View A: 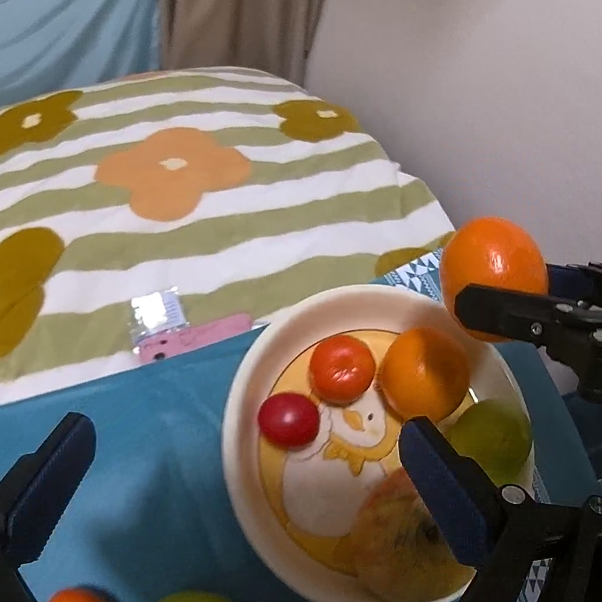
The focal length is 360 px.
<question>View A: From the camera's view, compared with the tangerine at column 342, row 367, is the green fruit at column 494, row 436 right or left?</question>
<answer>right</answer>
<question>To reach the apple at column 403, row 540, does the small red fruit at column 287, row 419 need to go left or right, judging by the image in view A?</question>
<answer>right</answer>
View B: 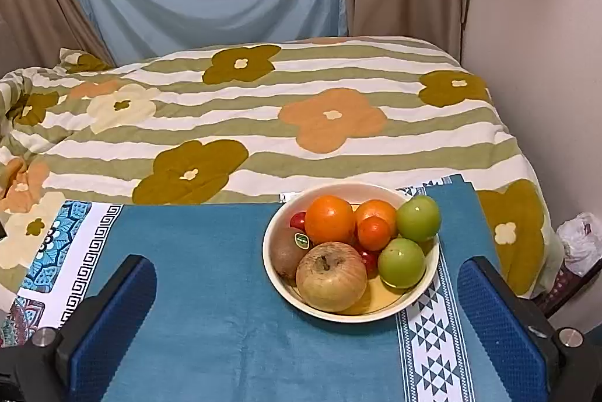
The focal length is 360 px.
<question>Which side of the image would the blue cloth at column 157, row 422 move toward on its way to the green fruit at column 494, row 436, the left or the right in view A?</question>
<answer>right</answer>
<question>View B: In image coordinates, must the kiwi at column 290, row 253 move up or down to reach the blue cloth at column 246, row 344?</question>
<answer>down</answer>
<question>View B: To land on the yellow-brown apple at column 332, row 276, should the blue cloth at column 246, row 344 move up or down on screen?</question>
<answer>up</answer>
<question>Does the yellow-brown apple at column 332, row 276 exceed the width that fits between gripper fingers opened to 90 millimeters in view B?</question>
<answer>No</answer>
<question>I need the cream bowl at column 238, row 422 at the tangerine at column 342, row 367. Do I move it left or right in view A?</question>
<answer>right</answer>
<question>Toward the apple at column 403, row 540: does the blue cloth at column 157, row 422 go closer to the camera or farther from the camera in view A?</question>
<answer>closer</answer>
